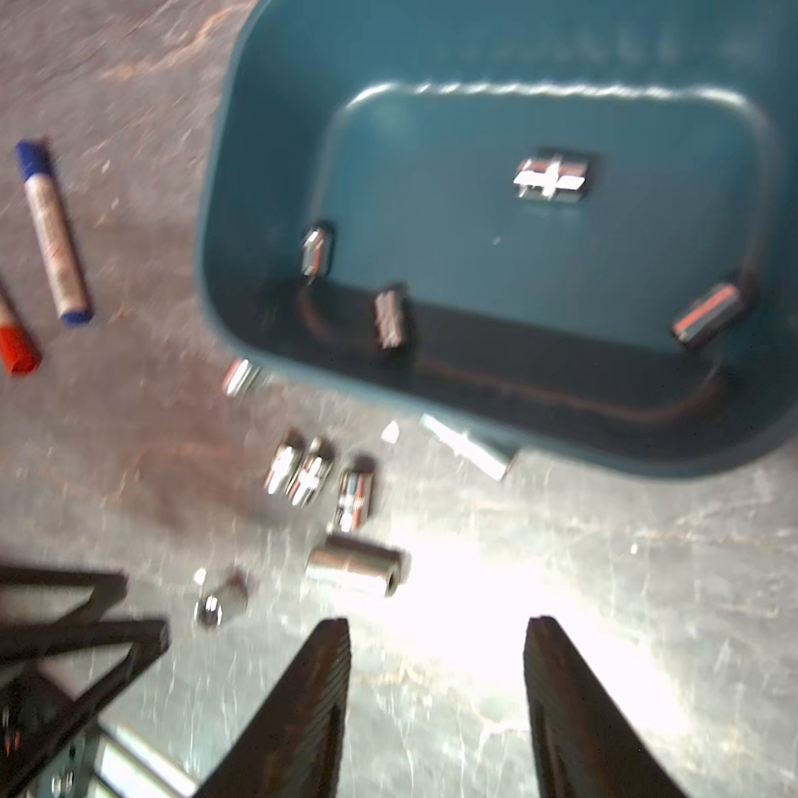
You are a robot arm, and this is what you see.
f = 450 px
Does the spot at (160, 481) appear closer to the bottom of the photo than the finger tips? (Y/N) N.
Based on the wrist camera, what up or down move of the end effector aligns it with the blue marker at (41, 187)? 6.6 centimetres up in the tool frame.
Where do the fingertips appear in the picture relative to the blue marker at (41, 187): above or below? The fingertips appear below the blue marker at (41, 187) in the picture.
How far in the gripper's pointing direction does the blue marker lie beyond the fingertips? 30.0 centimetres along the approach axis.
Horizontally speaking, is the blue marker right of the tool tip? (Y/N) N
